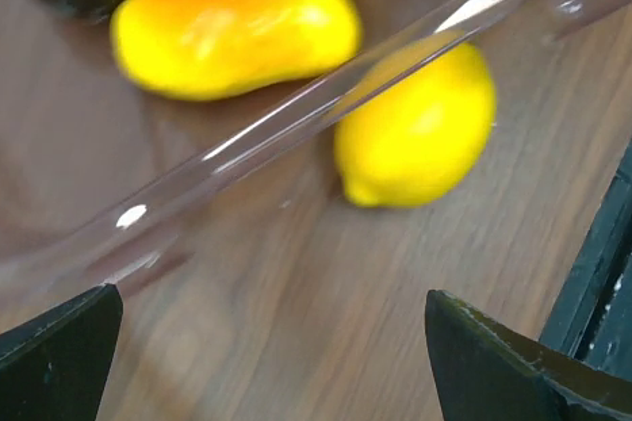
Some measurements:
Confirm or deny: the lemon at column 406, row 146 is wider than 3 cm. Yes or no?
yes
Check the length of the lemon at column 406, row 146.
8.3 cm
Depth reading at the lemon at column 406, row 146?
23.1 cm
